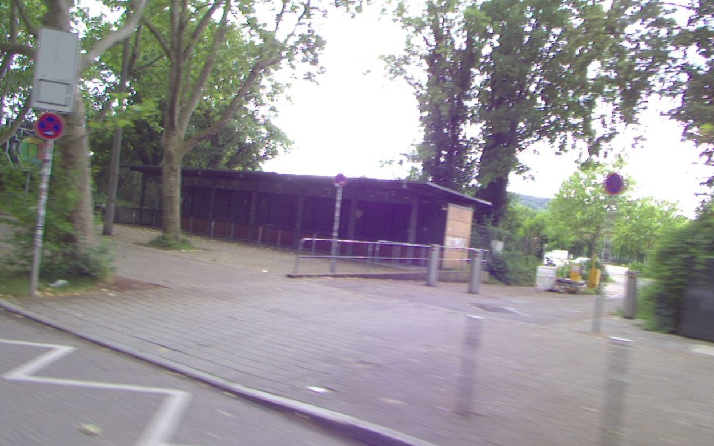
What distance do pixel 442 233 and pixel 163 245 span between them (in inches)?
420

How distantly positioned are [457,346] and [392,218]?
16487 mm

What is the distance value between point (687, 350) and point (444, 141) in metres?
21.9

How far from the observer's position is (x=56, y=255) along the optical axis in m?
10.6

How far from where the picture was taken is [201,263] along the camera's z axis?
1597 centimetres

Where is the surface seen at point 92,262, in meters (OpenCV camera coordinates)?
(-4.59, 0.67, 10.17)

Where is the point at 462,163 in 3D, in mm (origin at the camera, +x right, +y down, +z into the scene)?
(6022, -3242, 31889)

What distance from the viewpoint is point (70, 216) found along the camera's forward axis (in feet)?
33.2

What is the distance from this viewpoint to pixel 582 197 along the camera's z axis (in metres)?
47.4

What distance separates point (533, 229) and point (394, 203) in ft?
51.4

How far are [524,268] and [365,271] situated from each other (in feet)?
42.2

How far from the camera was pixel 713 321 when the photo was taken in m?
10.7

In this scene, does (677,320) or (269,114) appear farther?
(269,114)

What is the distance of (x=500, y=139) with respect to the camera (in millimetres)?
31795

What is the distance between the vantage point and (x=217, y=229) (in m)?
31.2

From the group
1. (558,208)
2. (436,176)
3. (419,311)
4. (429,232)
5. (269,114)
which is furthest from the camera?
(558,208)

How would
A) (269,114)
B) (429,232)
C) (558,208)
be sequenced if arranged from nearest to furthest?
(429,232)
(269,114)
(558,208)

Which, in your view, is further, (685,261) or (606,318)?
(606,318)

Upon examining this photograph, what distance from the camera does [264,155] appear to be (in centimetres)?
4410

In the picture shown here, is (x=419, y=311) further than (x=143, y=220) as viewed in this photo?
No

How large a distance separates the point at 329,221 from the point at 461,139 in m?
9.73

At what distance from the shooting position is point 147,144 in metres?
39.3

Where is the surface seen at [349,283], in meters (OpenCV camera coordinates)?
(-0.17, 1.53, 14.78)
